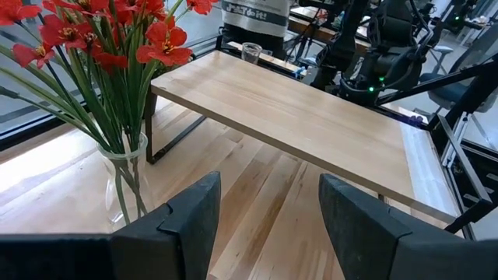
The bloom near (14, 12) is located 0.235m from the end effector's fingertips.
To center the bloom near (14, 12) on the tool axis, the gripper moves 0.188m left and 0.083m up.
